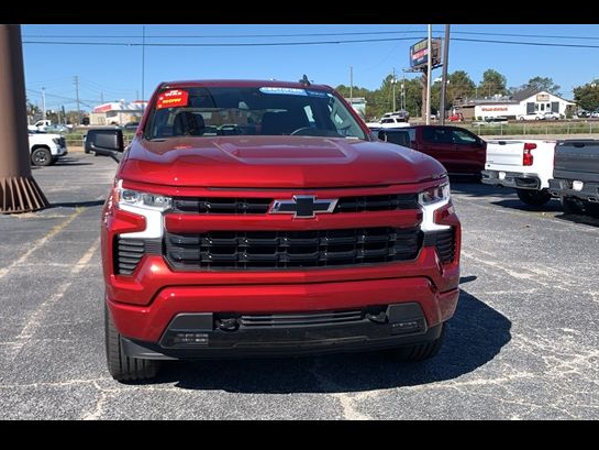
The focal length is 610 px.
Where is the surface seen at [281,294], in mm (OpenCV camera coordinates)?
(-86, 338, 2979)

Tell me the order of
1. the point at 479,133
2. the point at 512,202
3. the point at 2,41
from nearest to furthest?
the point at 2,41 → the point at 512,202 → the point at 479,133

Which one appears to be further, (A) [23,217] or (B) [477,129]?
(B) [477,129]

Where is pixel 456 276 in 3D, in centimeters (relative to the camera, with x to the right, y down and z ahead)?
(88, 29, 344)

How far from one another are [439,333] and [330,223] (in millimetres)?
969

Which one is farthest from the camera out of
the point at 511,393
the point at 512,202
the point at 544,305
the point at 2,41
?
the point at 512,202

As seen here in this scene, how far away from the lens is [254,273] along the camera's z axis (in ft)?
9.83

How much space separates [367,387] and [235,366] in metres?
0.88

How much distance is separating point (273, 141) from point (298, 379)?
1.49 m

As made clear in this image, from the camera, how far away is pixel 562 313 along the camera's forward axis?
516cm

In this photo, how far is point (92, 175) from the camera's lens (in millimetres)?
20975

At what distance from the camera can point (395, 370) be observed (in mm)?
3925

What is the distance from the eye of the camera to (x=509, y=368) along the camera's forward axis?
13.0 feet

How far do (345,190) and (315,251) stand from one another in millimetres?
338

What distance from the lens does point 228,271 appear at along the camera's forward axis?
3.00 meters

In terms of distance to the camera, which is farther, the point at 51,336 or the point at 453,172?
the point at 453,172

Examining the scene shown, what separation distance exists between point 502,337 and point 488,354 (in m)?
0.41

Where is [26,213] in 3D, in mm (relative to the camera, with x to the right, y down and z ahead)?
(-4947, -200, 11003)

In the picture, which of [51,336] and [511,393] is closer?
[511,393]

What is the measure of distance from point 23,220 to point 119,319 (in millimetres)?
8168

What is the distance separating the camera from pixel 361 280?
310 cm

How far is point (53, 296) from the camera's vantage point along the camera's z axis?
5.63 m

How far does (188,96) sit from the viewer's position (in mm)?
4754
